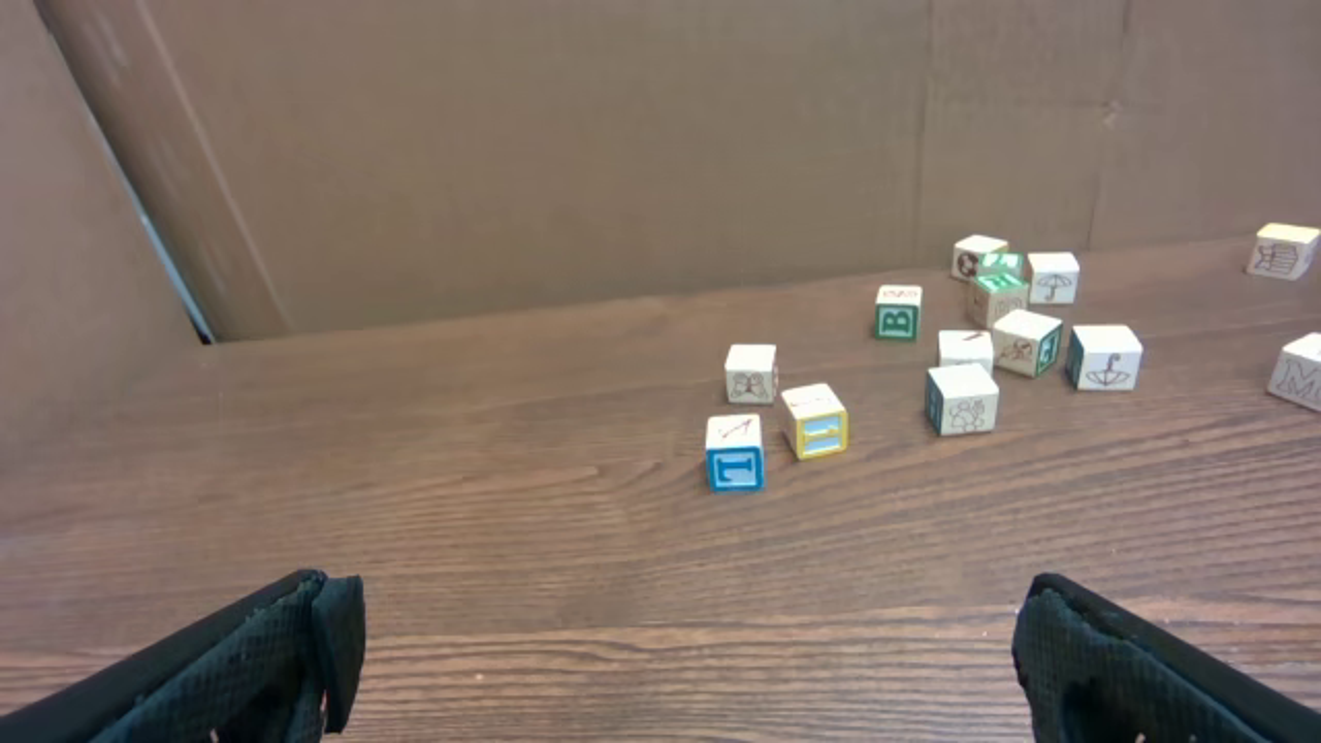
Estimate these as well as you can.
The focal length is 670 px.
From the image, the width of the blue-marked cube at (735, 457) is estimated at 30 mm.
